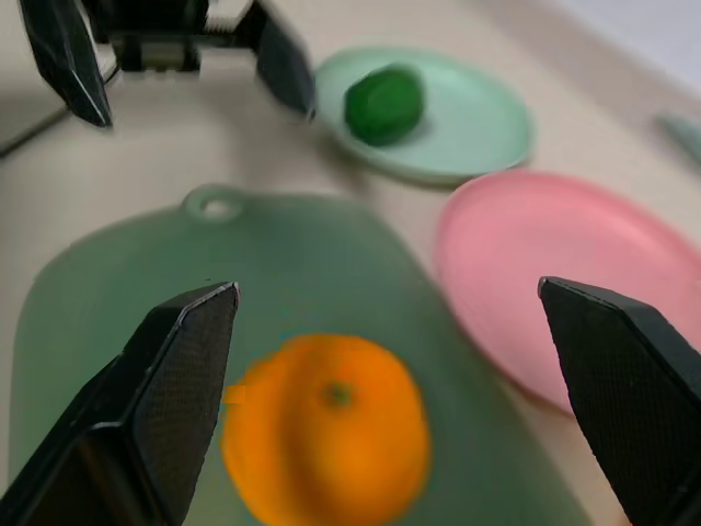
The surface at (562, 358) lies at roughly 9.1 centimetres from the camera.
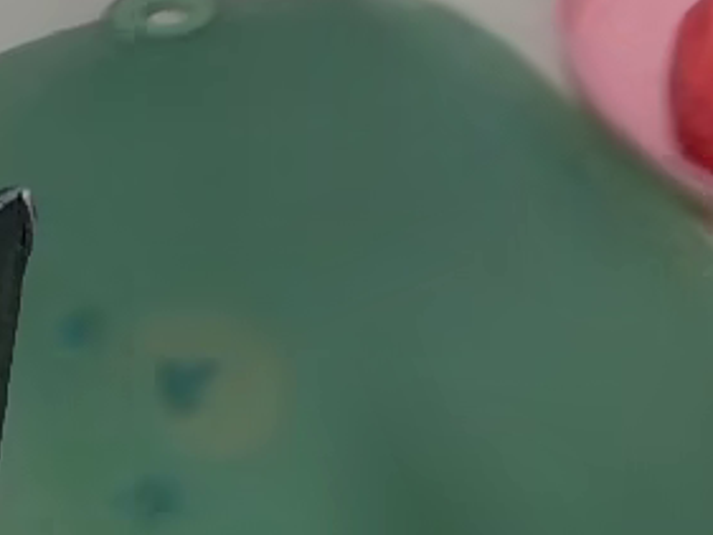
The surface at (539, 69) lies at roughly 34.9 centimetres from the camera.
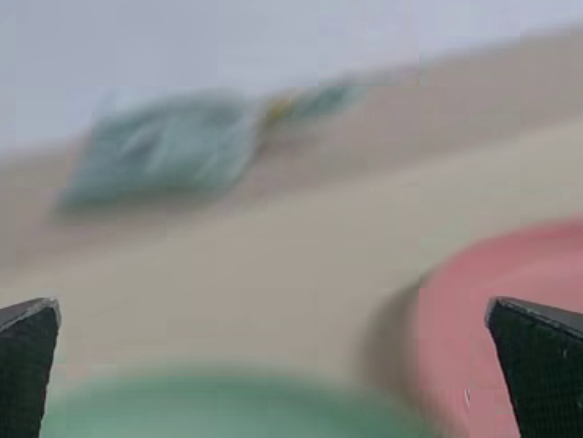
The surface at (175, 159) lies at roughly 43.1 centimetres from the camera.
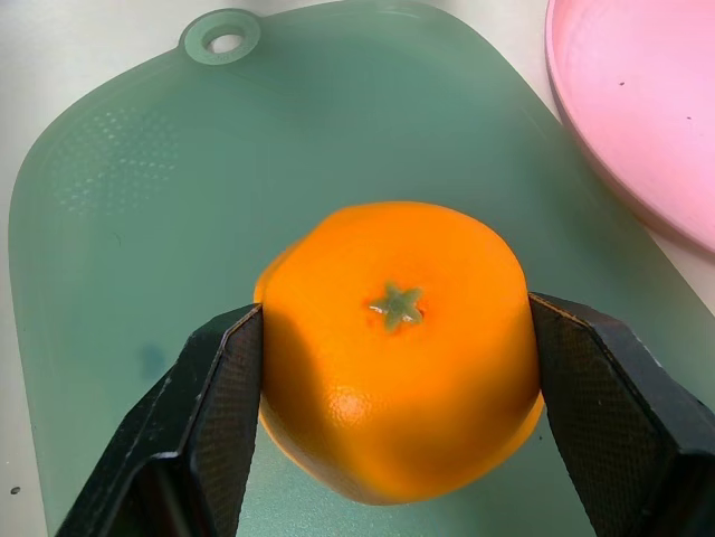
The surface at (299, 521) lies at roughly 11.4 centimetres from the camera.
